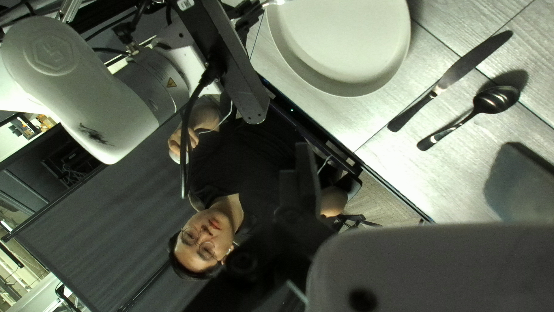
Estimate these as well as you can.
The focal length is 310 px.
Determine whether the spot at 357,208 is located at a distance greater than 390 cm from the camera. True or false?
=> False.
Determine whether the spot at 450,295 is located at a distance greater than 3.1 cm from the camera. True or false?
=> True.
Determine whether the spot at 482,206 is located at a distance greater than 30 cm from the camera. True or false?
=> True.
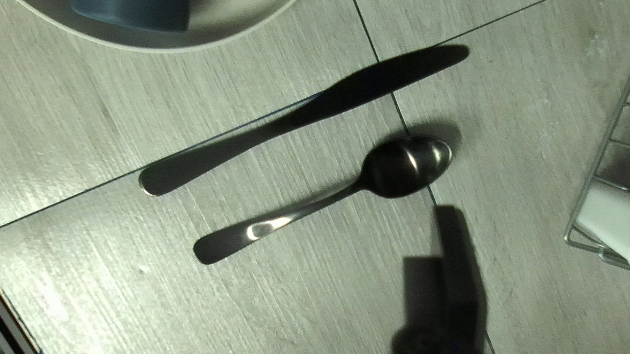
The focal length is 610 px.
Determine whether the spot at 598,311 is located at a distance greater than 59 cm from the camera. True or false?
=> False.
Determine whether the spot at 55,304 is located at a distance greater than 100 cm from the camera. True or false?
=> False.
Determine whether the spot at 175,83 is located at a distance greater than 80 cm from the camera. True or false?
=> False.
